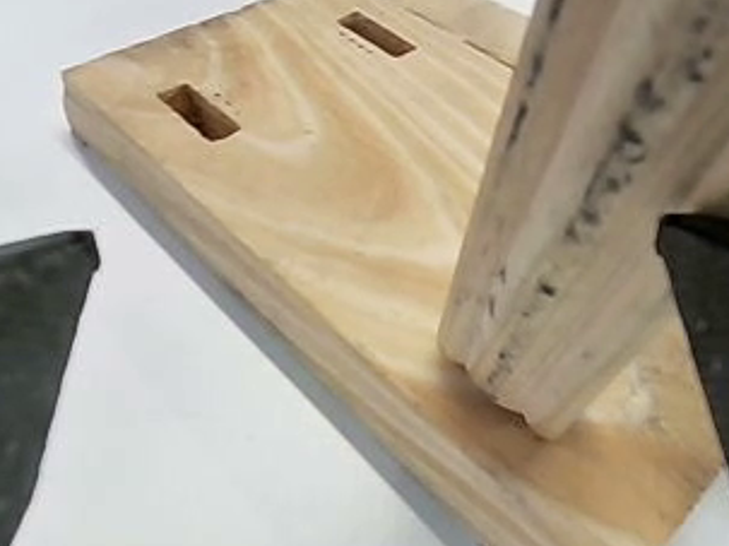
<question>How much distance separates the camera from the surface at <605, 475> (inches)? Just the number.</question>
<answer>6.3</answer>
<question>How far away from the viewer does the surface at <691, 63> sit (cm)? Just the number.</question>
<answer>8.3</answer>
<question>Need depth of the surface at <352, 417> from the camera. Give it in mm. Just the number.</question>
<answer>193</answer>
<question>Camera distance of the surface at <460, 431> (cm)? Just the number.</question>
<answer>16.4</answer>
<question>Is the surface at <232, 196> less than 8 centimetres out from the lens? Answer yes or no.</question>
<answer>no</answer>
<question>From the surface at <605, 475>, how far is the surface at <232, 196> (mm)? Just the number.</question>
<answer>119</answer>
